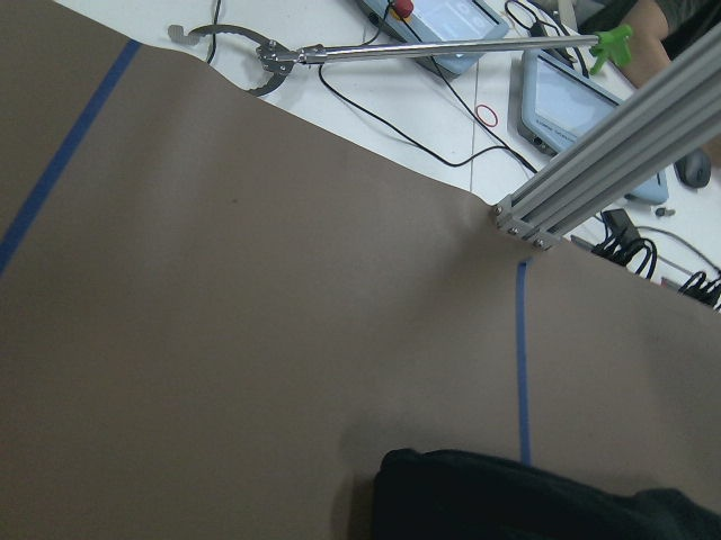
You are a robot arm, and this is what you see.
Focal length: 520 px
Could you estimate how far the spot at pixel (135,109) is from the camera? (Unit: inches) 16.1 inches
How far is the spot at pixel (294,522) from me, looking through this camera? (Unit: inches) 12.9 inches
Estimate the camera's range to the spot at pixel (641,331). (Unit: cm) 56.1 centimetres
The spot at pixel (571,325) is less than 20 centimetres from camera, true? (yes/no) no
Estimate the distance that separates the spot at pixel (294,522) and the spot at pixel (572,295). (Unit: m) 0.359 metres
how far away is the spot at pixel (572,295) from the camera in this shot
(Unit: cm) 53.7 centimetres
